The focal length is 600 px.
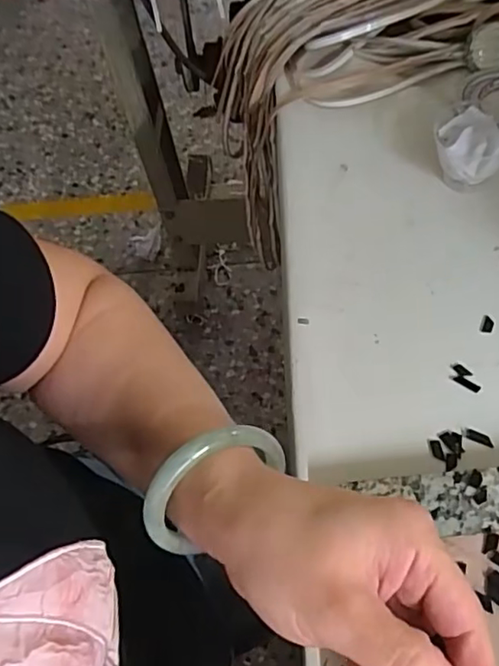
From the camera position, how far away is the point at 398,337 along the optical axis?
1.400ft

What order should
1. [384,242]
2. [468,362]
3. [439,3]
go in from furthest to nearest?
[439,3]
[384,242]
[468,362]

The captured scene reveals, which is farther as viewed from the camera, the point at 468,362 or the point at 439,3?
the point at 439,3

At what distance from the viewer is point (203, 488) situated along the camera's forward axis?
249 mm

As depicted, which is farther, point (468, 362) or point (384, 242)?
point (384, 242)

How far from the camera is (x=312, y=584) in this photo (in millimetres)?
202

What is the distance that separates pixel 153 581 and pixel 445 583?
33.6 centimetres

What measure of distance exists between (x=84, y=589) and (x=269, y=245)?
2.114 ft

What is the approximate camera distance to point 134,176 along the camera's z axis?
5.354ft

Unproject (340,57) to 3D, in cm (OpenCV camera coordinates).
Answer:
(9.3, -25.9, 58.1)

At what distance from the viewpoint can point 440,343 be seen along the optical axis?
0.417 metres

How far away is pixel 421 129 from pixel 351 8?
0.473 ft

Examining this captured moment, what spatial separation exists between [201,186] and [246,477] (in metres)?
1.350

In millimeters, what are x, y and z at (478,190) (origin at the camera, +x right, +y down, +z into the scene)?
(193, -116, 480)

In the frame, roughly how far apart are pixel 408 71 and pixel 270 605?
50.8cm

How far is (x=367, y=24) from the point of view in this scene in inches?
22.30

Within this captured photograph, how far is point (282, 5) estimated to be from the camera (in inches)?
24.03

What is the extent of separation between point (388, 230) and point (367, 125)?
0.123m

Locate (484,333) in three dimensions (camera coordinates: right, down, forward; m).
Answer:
(0.174, 0.001, 0.416)

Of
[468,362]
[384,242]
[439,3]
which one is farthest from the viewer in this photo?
[439,3]

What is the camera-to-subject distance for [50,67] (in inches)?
77.75

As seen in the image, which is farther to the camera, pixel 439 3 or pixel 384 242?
pixel 439 3

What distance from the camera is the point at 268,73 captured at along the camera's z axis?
0.611 m
